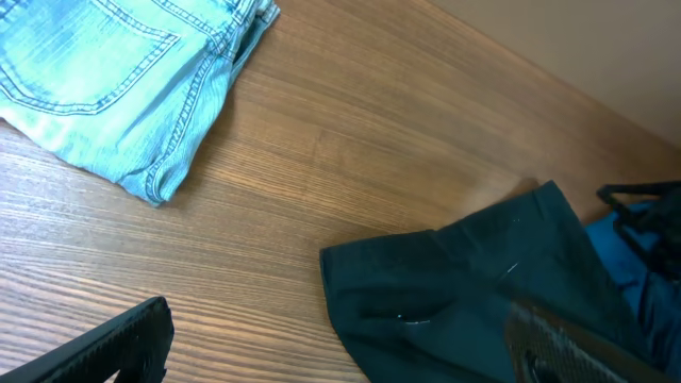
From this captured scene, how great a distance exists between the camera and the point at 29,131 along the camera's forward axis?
280 mm

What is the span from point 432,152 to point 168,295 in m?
0.371

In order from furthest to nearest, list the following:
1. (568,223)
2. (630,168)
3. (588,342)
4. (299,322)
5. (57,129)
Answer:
(630,168), (568,223), (299,322), (57,129), (588,342)

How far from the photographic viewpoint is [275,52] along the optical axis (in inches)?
16.61

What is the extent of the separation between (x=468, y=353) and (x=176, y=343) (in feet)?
1.101

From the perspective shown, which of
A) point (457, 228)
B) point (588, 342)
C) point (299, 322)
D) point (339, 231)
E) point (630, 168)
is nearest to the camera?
point (588, 342)

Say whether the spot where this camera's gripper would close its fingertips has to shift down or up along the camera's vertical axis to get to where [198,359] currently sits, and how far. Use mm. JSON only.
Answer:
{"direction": "down", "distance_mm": 125}

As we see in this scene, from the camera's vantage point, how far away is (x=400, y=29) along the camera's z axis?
1.683ft

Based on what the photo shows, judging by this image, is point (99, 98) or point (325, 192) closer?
point (99, 98)

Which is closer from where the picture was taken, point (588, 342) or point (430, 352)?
point (588, 342)

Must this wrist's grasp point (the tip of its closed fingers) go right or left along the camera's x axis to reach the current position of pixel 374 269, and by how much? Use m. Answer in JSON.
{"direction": "right", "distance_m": 0.039}

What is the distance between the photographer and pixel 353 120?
0.448 metres

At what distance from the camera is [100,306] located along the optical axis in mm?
303

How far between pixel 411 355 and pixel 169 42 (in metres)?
0.424

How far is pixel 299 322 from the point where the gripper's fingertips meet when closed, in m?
0.298

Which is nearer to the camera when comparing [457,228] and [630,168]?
[457,228]

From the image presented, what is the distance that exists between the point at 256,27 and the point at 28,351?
0.381 meters

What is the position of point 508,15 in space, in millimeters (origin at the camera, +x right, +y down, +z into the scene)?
(268, -284, 550)

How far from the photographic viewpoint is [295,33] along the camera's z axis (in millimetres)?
439

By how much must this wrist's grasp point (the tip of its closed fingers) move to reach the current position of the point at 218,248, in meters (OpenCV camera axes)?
(-0.124, 0.024, 0.257)

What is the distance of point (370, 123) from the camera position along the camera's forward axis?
45.8 centimetres

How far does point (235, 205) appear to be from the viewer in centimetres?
36.7

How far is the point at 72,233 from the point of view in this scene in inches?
11.99

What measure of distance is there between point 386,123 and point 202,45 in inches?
9.60

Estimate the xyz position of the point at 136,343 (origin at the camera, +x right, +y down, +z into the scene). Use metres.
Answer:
(-0.047, 0.035, 0.079)

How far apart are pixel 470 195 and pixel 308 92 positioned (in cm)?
27.6

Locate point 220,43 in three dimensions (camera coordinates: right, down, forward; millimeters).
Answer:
(-121, -150, 345)
